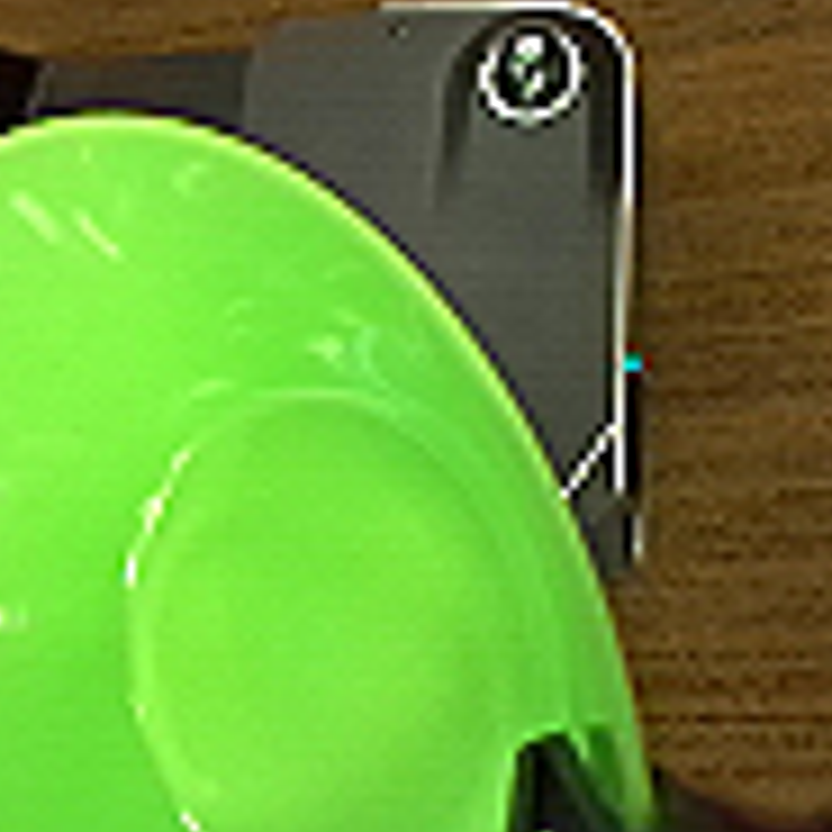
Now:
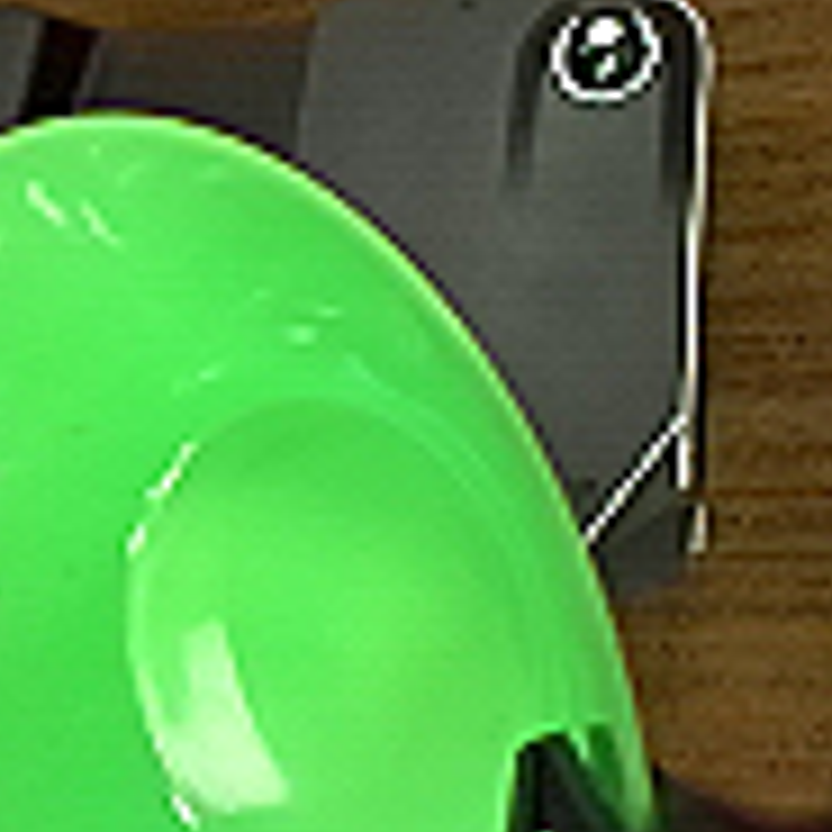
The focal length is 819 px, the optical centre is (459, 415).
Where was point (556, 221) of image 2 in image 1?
[487, 237]
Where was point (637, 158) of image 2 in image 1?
[564, 173]
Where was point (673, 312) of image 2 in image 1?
[602, 322]
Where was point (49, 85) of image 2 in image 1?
out of view
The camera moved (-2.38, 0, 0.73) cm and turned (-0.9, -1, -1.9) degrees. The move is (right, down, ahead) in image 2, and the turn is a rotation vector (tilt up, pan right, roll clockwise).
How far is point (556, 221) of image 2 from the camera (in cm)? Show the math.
Same point in image 1: (487, 237)
Lens distortion: small
Without the rotation = (487, 237) rotated by (0.9, 1, 1.9) degrees = (508, 225)
Parallax in x = 508 − 556 = -48 px
Pixels from centre = 508 − 459 = 49 px
Depth = (focal length × move right − pixels from centre × move ahead) / parallax = (819 × (-2.38) − 49 × 0.73) / (-48) = (-1949.22 − 35.77) / (-48) = -1984.99 / (-48) = 41.4 cm
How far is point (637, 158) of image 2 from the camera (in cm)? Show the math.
Same point in image 1: (564, 173)
Lens distortion: small
Without the rotation = (564, 173) rotated by (0.9, 1, 1.9) degrees = (587, 162)
Parallax in x = 587 − 637 = -50 px
Pixels from centre = 587 − 459 = 128 px
Depth = (focal length × move right − pixels from centre × move ahead) / parallax = (819 × (-2.38) − 128 × 0.73) / (-50) = (-1949.22 − 93.44) / (-50) = -2042.66 / (-50) = 40.9 cm
